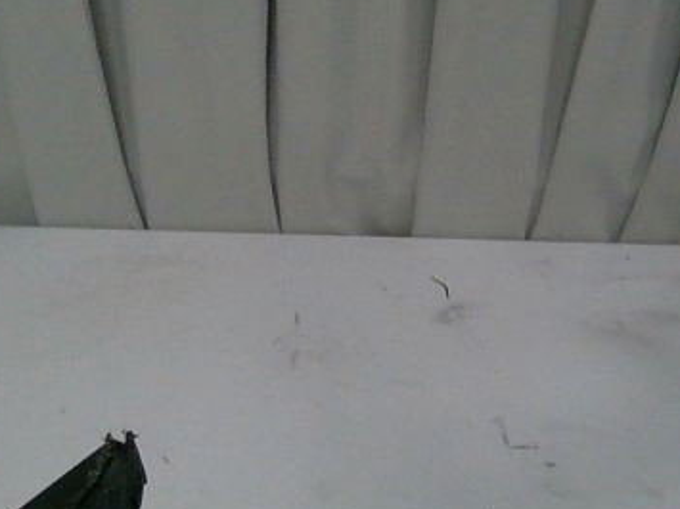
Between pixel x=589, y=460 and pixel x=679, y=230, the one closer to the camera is pixel x=589, y=460.
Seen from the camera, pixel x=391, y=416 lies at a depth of 0.493 m.
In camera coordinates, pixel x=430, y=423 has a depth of 0.486 m.
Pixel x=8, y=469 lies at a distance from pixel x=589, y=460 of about 0.347 m.
